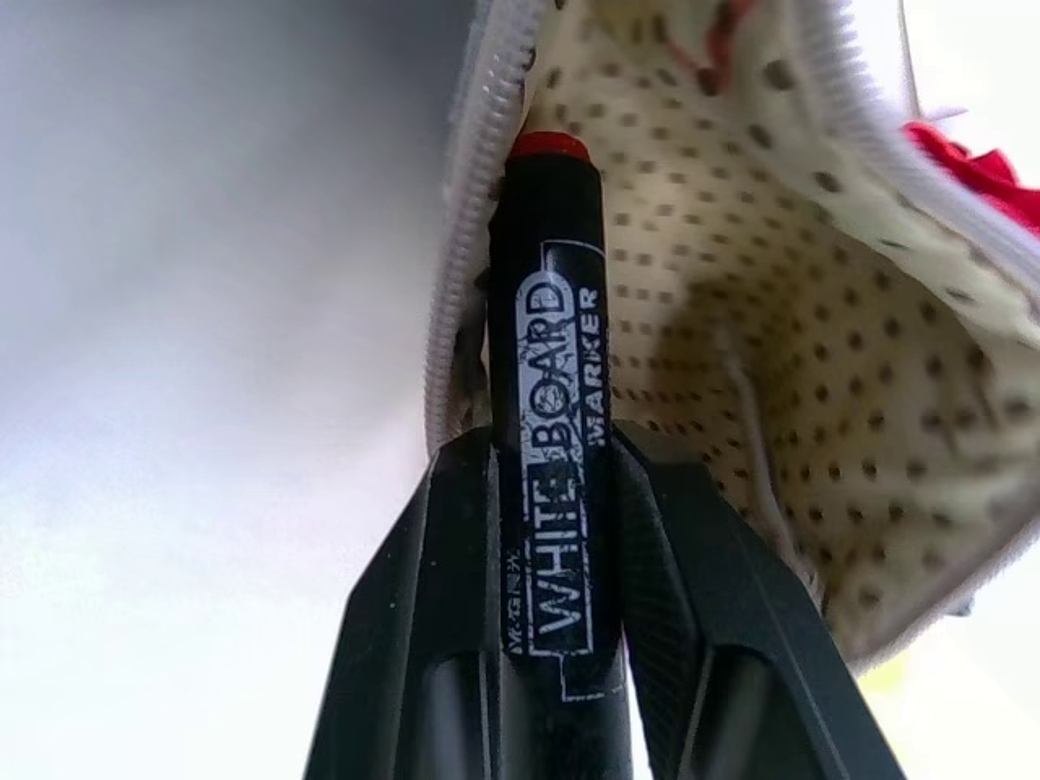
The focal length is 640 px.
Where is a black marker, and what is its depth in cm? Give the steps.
Location: (546, 285)
Edges: (499, 459), (610, 455)
Apparent size = √((610 − 499)² + (459 − 455)²) = 111 px
Physical size ≈ 1.5 cm
Depth = focal length × physical size / apparent size = 640 × 1.5 / 111 = 8.6 cm
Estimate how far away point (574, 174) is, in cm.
9.5
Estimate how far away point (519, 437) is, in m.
0.09
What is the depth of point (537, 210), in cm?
9.1
